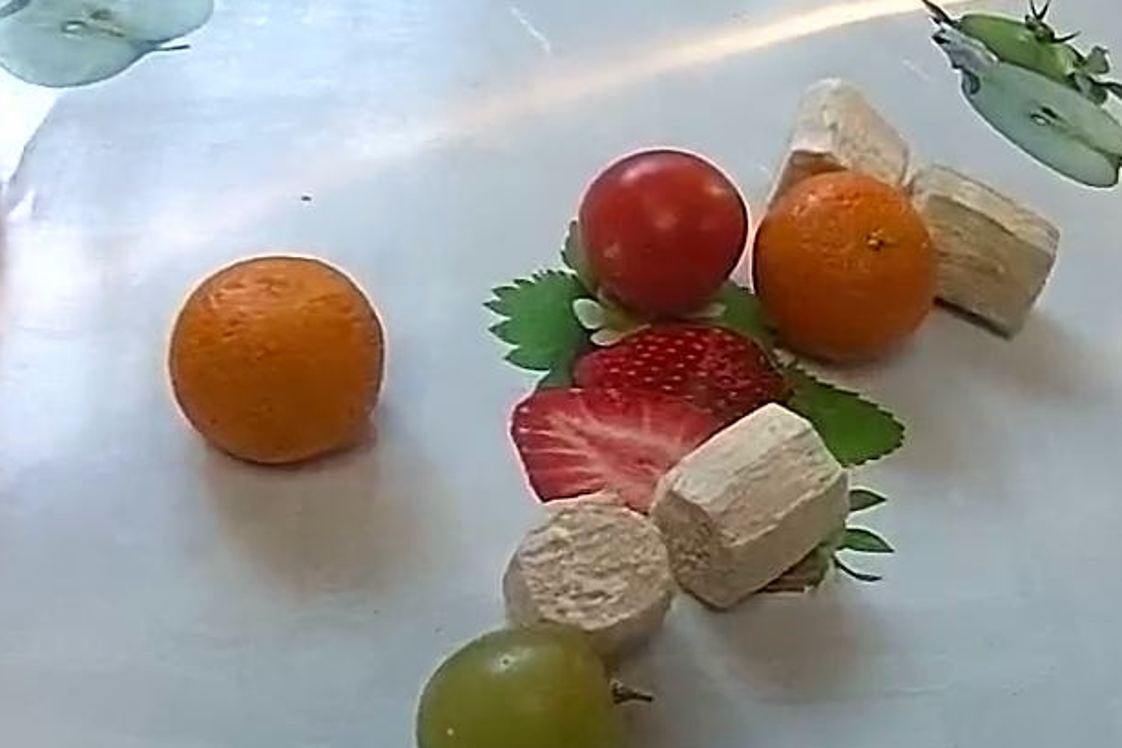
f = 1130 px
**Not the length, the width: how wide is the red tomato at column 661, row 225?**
3.1 cm

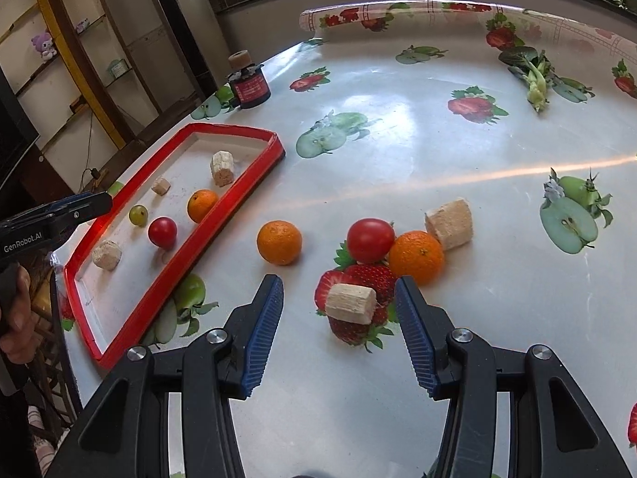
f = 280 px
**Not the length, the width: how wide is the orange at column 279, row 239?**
3.5 cm

